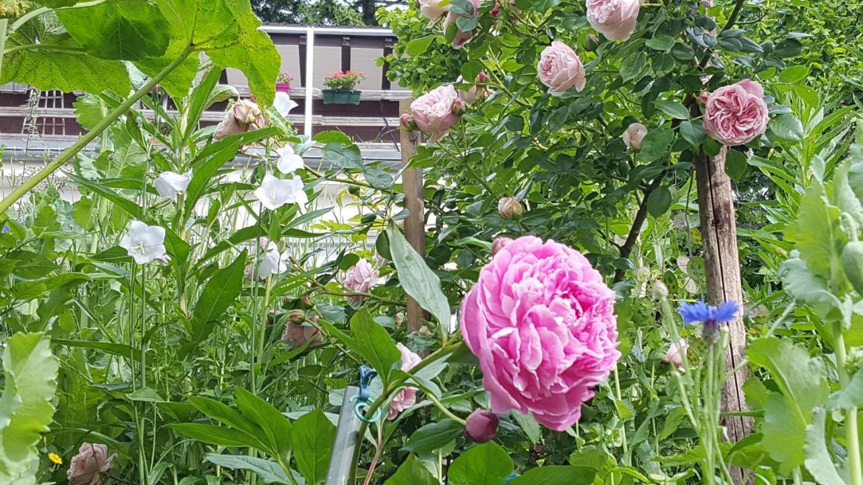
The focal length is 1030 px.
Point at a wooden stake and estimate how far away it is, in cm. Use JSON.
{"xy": [724, 277], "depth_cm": 155.3}
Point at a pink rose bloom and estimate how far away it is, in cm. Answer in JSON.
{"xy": [541, 331], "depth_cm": 76.6}
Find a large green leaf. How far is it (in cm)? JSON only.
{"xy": [418, 278], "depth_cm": 82.4}
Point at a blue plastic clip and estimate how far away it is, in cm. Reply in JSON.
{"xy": [365, 395], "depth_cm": 89.1}
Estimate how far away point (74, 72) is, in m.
1.15
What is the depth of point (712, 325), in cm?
84.5
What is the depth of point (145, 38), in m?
1.01
